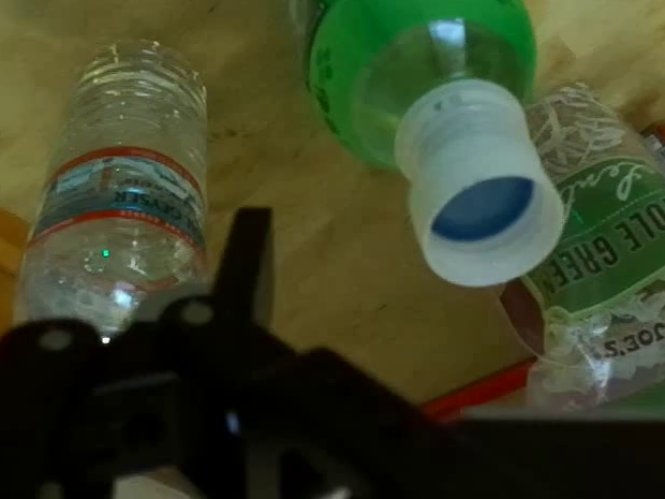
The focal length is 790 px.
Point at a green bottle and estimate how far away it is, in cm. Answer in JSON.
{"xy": [410, 21], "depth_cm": 19.4}
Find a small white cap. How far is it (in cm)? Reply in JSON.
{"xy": [486, 209], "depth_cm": 17.9}
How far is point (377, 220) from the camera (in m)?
0.444
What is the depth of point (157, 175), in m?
0.273
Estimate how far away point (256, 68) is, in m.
0.379
